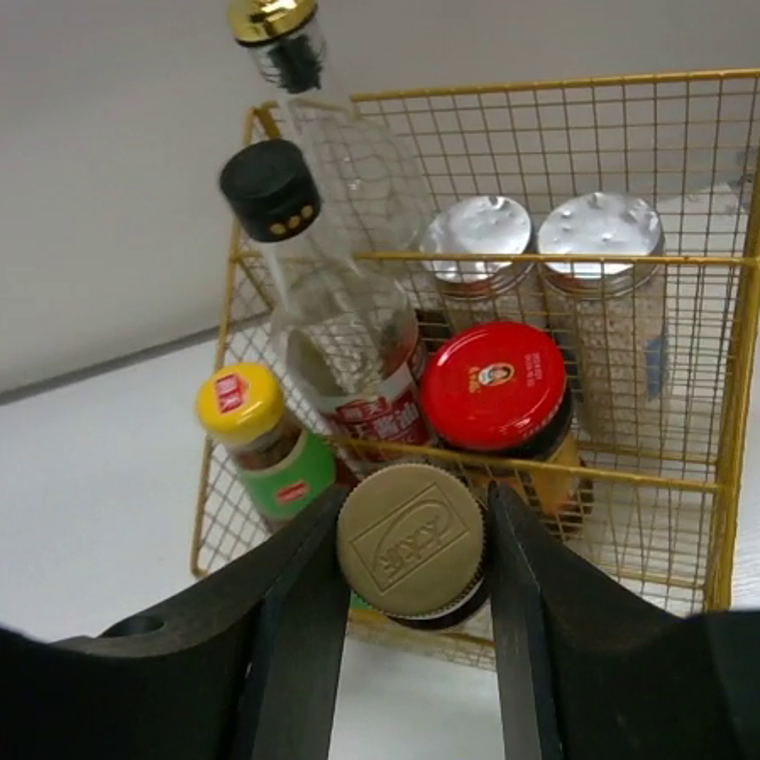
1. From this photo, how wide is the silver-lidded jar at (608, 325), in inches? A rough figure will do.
2 inches.
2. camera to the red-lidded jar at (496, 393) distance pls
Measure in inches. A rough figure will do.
11 inches.
